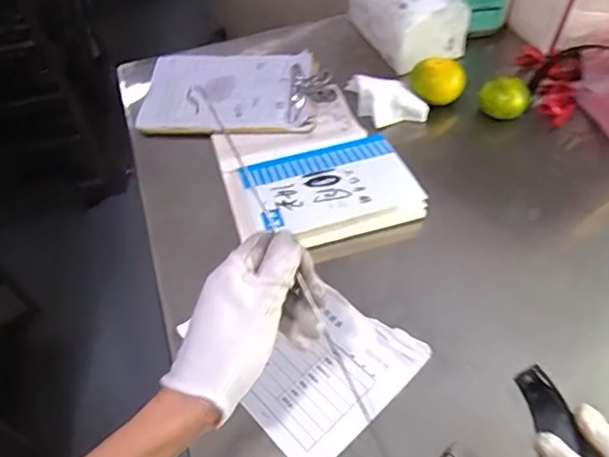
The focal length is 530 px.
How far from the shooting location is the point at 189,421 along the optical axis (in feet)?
1.017

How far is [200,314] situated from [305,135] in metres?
0.347

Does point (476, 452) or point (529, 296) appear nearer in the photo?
point (476, 452)

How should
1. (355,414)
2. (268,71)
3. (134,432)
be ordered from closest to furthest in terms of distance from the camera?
1. (134,432)
2. (355,414)
3. (268,71)

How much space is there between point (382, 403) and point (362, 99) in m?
0.352

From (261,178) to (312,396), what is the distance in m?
0.239

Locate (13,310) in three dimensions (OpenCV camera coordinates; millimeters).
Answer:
(-684, 193, 1257)

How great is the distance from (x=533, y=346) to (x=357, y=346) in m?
0.458

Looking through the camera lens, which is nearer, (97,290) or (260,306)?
(260,306)

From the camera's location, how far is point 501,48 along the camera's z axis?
775 millimetres

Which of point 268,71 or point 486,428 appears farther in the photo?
point 268,71

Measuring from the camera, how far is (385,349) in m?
0.464

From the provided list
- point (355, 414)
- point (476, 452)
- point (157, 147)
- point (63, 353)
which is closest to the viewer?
point (355, 414)

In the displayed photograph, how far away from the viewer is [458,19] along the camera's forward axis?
0.674 meters

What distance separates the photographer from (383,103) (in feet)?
2.046

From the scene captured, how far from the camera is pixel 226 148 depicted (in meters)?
0.632

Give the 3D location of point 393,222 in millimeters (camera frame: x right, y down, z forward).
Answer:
(91, -6, 545)

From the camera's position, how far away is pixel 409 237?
55.6 cm

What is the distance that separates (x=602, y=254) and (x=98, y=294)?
4.173 ft

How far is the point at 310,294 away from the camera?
36.1 cm

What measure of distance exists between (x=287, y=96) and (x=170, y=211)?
24.6cm

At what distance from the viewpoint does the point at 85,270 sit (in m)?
1.524

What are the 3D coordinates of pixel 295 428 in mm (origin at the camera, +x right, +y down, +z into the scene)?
(-8, 159, 425)
